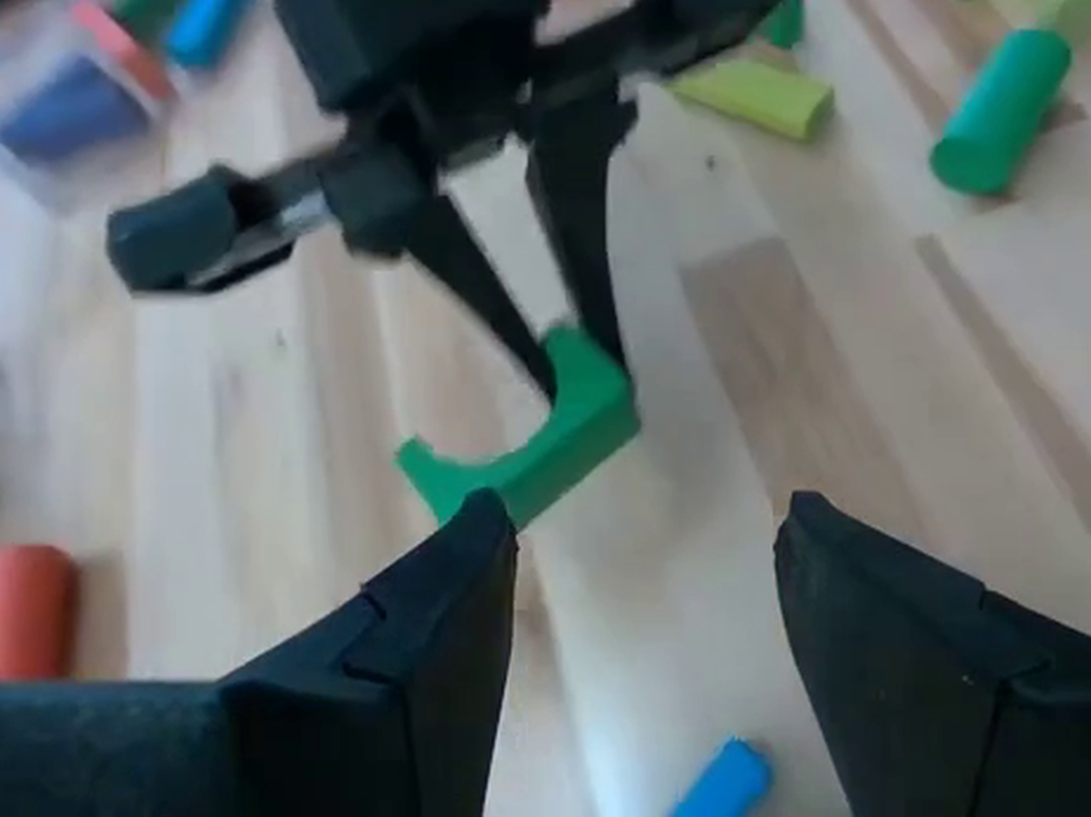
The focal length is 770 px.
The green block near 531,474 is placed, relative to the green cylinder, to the left in this shot.
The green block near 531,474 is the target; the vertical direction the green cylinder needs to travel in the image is down.
